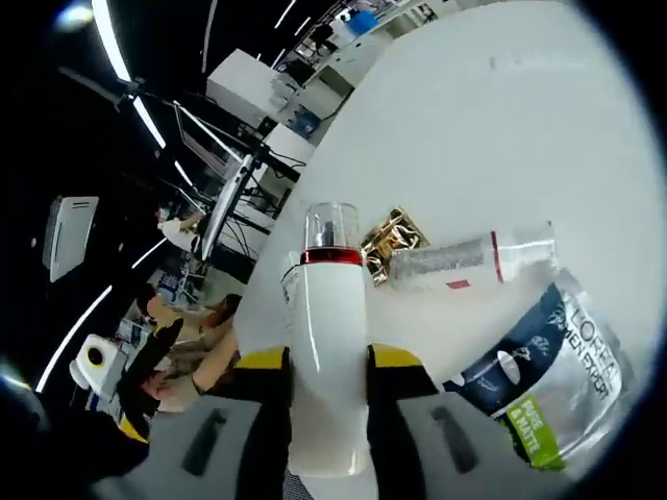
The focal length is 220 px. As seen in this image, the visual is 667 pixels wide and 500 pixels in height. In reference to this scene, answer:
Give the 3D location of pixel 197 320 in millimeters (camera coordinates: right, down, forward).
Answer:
(-856, 454, 1171)

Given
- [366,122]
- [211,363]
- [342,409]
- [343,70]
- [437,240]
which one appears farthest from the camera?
[343,70]

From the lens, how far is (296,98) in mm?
3006

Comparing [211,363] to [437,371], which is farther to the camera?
[211,363]

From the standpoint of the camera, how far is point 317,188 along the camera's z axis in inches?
15.65

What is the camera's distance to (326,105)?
2942mm

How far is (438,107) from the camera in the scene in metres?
0.22

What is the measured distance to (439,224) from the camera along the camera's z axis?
17.0 centimetres

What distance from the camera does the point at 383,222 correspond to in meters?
0.22

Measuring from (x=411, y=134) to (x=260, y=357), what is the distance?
0.29 m

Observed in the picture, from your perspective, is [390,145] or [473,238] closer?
[473,238]

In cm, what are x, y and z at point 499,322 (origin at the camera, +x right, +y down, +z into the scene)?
(10.5, 4.5, 10.1)

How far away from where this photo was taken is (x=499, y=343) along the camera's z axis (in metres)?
0.09

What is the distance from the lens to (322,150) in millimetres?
475

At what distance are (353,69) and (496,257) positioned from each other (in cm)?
287.9

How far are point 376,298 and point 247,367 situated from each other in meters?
0.14

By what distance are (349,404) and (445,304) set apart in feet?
0.33
